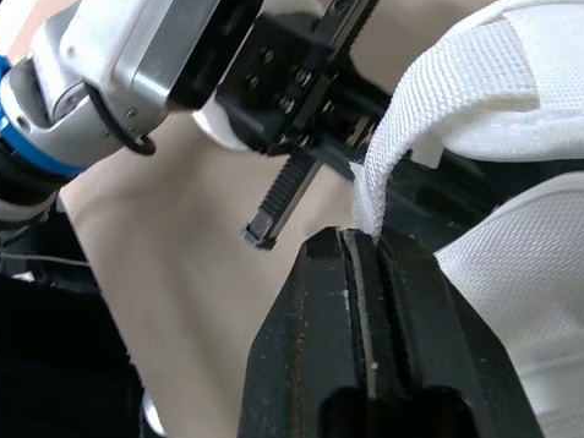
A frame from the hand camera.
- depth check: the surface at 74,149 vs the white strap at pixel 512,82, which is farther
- The surface at 74,149.
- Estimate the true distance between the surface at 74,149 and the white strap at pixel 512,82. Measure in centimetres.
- The distance is about 20.9cm.
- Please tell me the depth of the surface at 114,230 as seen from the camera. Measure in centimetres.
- Somewhere near 31.3cm.
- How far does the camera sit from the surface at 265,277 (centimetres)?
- It's 22.8cm away.
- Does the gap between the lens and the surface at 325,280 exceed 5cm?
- Yes
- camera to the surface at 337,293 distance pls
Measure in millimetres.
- Close to 67mm.
